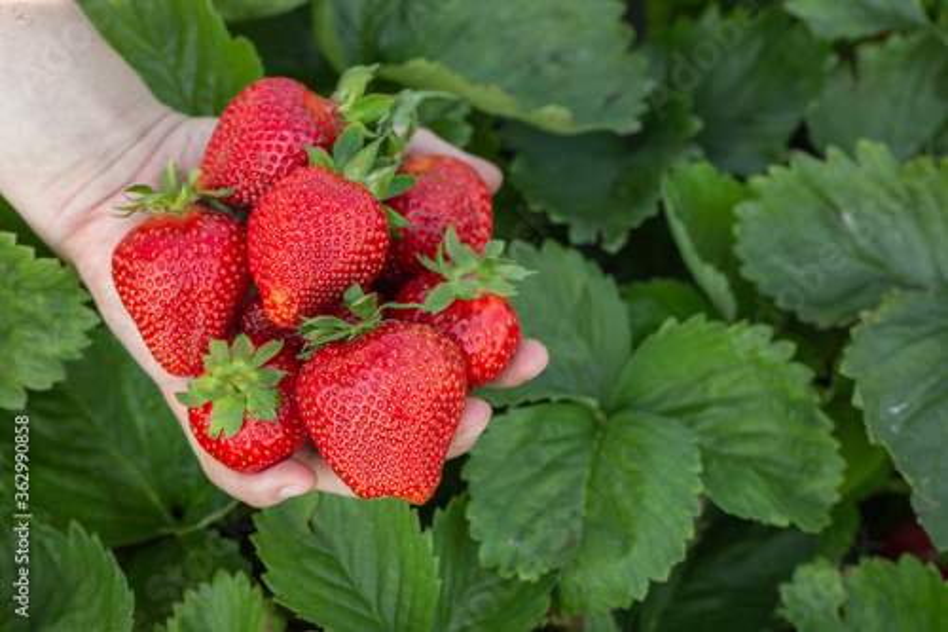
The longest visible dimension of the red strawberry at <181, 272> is 5 cm.
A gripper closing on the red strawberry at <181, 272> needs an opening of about 3 cm.
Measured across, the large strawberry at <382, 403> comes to 4 cm.
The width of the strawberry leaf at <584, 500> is 7 cm.
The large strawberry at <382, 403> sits 34 cm from the camera.
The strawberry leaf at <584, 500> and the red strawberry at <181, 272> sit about 14 cm from each other.
